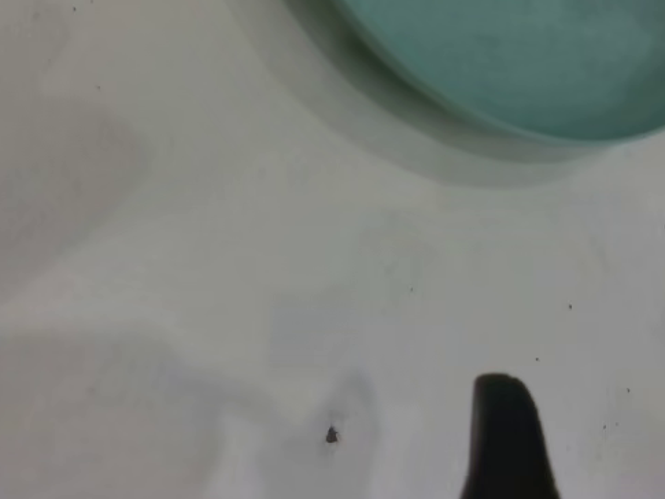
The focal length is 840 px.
- What's the camera depth reading for the spot at (x=575, y=278), in millimetres?
= 271
- If I'm looking through this camera, how far away is the spot at (x=255, y=243), in millimetres?
= 229
- Between the spot at (x=126, y=429) and the spot at (x=549, y=239), how far is it, in millimetres?
= 142
- Can you estimate how far the spot at (x=4, y=442) is from the spot at (x=255, y=243), in millimetres?
= 77
- Which is further off, the spot at (x=413, y=495) or the spot at (x=4, y=442)?
= spot at (x=413, y=495)
- Which is farther away in this picture, the spot at (x=523, y=174) or the spot at (x=126, y=429)?
= spot at (x=523, y=174)
- What's the distance from my viewpoint to the spot at (x=549, y=239), in millimetres?
= 269
- Measure how far the spot at (x=413, y=495) and the spot at (x=575, y=278) are from each other. (Unit: millimetres)
= 89
